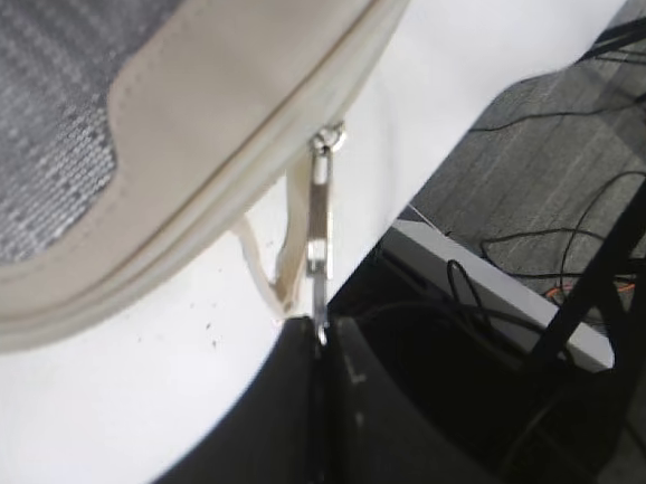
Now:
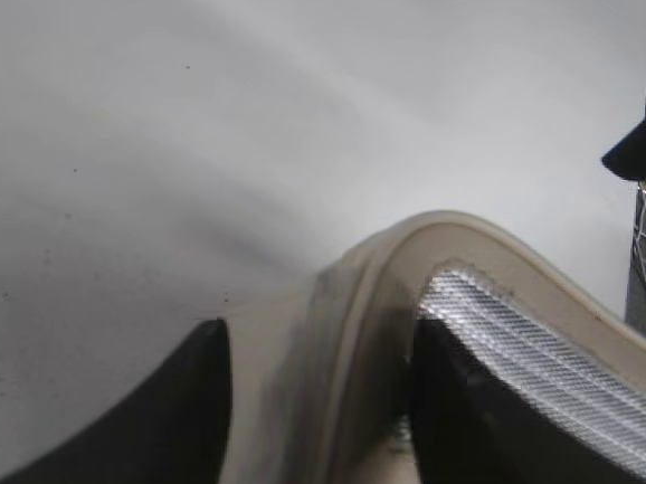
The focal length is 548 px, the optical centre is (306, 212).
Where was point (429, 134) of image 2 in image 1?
out of view
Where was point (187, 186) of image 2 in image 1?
out of view
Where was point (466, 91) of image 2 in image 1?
out of view
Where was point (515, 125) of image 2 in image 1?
out of view
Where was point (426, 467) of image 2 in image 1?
on the gripper
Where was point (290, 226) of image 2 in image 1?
out of view
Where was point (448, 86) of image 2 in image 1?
out of view
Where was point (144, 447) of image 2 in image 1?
on the gripper
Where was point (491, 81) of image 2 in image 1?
out of view
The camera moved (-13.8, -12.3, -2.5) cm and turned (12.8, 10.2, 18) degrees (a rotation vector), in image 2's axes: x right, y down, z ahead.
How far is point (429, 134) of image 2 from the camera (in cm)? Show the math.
In image 1: out of view, so can't triangulate
Depth ≈ 33.1 cm
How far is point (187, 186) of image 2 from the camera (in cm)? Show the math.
In image 1: out of view, so can't triangulate
Depth ≈ 26.2 cm
